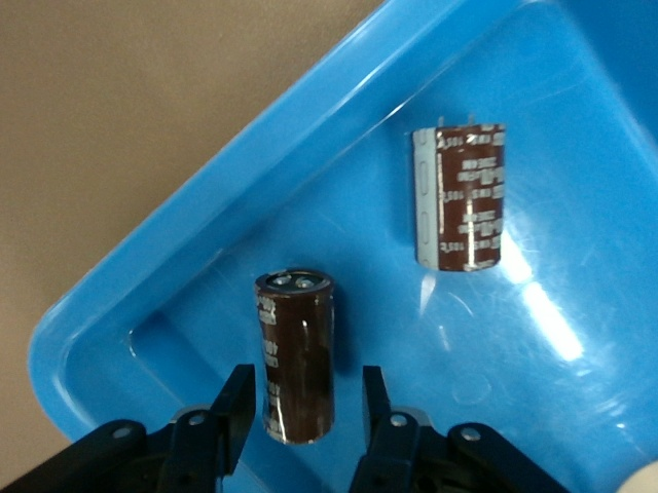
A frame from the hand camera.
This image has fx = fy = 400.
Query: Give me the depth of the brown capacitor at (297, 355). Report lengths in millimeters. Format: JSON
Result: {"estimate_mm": 138}
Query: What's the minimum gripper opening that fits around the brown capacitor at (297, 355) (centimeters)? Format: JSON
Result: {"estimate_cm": 2.5}
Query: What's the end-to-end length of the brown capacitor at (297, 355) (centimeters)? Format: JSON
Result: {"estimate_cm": 6.5}
